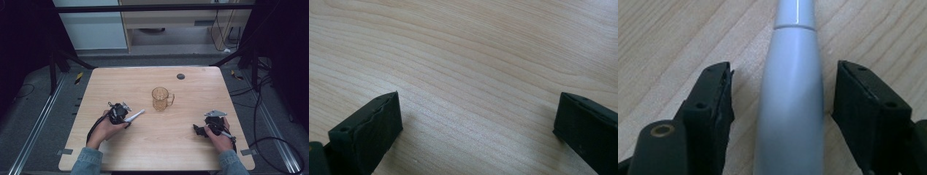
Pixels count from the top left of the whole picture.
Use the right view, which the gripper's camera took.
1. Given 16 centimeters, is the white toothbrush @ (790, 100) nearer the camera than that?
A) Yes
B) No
A)
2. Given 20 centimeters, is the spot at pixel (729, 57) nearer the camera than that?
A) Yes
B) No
A)
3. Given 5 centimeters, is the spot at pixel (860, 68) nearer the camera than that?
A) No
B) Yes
A)
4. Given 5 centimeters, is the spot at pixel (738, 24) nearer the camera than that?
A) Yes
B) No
B)
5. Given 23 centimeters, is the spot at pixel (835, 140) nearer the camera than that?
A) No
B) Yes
B)
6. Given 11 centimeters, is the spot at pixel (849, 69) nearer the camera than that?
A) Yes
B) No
A)
